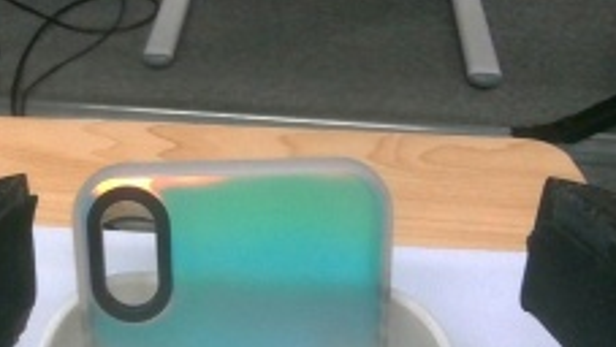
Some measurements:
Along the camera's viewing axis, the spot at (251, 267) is 5.5 inches out.
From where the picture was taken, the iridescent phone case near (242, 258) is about 5.4 inches away.
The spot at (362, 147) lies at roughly 13.9 inches from the camera.
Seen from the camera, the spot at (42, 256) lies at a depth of 10.2 inches.
